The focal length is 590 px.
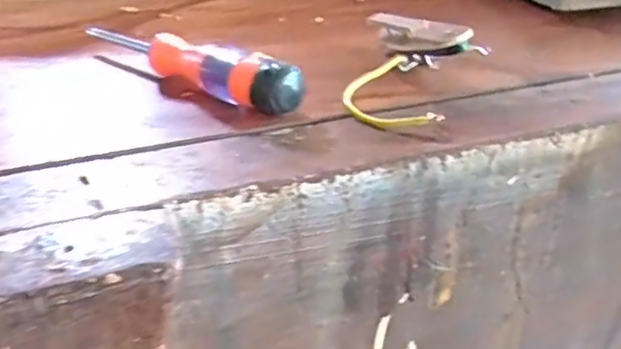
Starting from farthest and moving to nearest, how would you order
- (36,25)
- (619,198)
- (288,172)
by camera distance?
(36,25) → (619,198) → (288,172)

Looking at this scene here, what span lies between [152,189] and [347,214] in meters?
0.095

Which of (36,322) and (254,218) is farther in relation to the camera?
(254,218)

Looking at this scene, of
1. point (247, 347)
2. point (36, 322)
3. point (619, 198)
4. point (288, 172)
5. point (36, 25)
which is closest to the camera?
point (36, 322)

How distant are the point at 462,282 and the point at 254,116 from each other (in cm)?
15.3

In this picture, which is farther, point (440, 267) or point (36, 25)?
point (36, 25)

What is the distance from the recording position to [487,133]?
1.007 feet

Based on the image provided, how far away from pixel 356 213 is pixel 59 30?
310 mm

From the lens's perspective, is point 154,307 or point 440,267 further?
point 440,267

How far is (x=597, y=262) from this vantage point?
0.377 meters

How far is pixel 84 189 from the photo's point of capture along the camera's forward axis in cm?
26.6

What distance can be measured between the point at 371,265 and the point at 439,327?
0.077 m

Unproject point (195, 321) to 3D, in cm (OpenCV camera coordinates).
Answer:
(-5.8, 7.4, 29.5)

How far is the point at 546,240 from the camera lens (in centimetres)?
35.0

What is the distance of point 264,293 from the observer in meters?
0.300

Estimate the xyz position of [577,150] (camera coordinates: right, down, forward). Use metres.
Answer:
(0.143, -0.012, 0.322)

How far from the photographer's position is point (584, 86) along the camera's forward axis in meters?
0.345

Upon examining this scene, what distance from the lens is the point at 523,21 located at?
48.6 cm

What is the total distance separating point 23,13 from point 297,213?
37.3 cm

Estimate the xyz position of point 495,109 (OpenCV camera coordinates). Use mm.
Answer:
(101, -35, 328)

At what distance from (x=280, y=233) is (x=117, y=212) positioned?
7.7 cm

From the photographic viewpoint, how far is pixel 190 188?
0.266 meters

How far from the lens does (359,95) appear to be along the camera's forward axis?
34.8 centimetres
